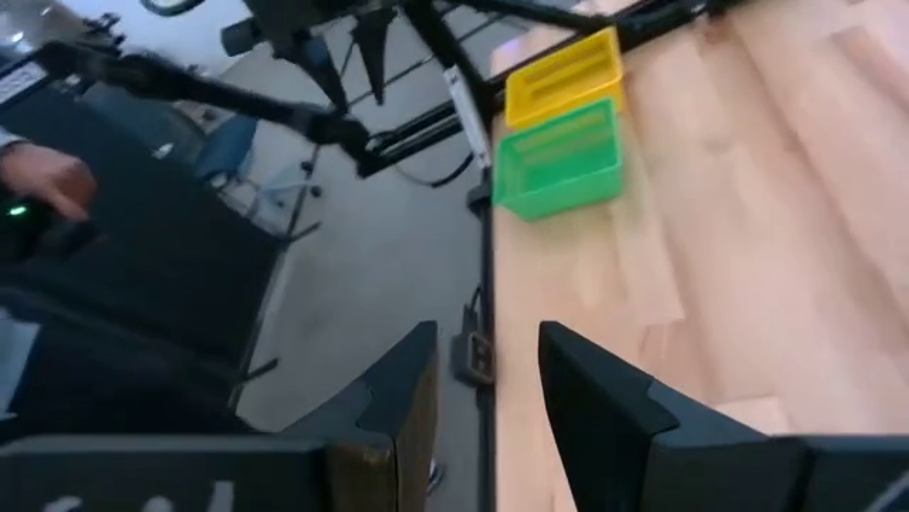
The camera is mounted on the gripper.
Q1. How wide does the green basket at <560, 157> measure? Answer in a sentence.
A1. It's about 0.160 m across.

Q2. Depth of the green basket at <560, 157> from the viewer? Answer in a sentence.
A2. I'd estimate 0.605 m.

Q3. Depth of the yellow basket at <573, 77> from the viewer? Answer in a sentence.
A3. The yellow basket at <573, 77> sits about 0.643 m away.

